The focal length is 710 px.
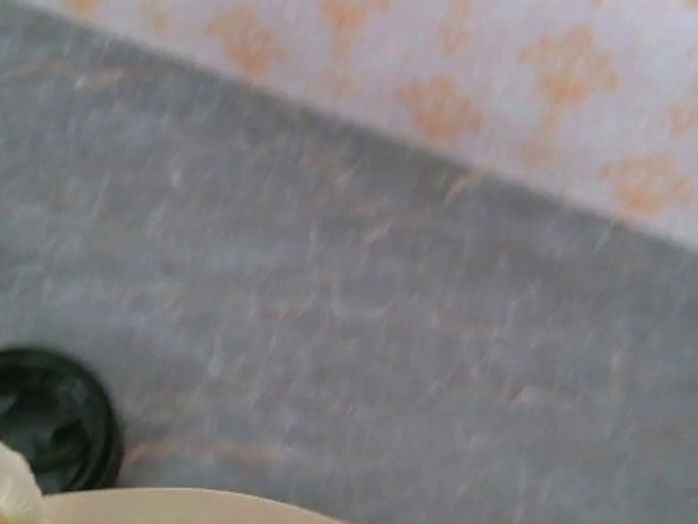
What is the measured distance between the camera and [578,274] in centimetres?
44.5

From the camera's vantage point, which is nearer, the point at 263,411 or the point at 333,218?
the point at 263,411

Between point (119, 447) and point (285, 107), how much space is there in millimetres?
277

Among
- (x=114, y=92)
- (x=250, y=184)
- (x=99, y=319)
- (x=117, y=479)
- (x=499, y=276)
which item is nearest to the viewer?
(x=117, y=479)

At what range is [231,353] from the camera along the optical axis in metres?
0.399

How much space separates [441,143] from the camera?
1.610 ft

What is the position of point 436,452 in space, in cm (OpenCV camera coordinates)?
(4.7, 10.2, 37.2)

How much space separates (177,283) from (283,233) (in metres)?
0.073

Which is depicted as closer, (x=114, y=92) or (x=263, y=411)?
(x=263, y=411)

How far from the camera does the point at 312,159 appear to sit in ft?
1.599

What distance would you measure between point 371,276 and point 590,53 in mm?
180

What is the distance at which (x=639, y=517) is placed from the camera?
357 millimetres

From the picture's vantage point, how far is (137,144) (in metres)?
0.485

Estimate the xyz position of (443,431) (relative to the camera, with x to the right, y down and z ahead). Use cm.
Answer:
(5.2, 9.3, 38.0)

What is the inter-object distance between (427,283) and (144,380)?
175mm

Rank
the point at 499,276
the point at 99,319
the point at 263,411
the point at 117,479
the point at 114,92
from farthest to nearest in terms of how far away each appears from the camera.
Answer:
the point at 114,92 → the point at 499,276 → the point at 99,319 → the point at 263,411 → the point at 117,479

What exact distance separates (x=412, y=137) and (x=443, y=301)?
5.23 inches

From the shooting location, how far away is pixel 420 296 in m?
0.429

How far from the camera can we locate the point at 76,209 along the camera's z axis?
0.451 m

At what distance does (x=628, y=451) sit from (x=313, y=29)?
0.322 meters

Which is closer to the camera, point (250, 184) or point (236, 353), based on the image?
point (236, 353)

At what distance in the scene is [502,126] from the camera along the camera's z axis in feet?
1.505

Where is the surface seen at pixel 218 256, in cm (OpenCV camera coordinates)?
(-8.0, -0.3, 43.7)
